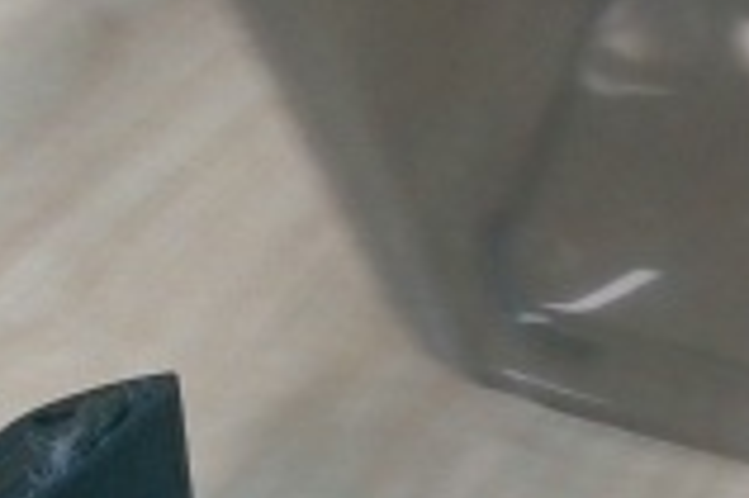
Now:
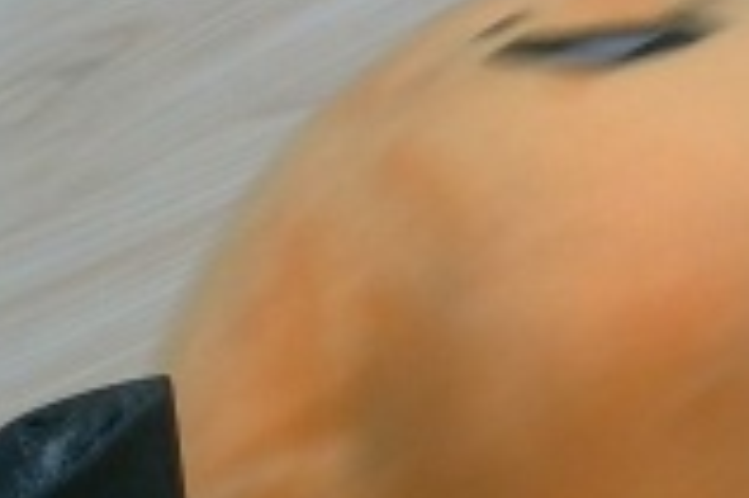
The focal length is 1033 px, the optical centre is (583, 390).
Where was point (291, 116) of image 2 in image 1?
out of view
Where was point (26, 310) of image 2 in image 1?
out of view
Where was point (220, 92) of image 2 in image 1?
out of view
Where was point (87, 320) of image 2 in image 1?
out of view
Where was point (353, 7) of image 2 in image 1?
out of view
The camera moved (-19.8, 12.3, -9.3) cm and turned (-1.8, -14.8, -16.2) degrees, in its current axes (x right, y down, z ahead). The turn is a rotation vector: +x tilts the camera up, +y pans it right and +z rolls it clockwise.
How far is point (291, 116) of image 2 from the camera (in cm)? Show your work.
Match in image 1: out of view, so can't triangulate
Depth ≈ 26.3 cm
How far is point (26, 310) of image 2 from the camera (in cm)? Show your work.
Match in image 1: out of view, so can't triangulate
Depth ≈ 24.5 cm
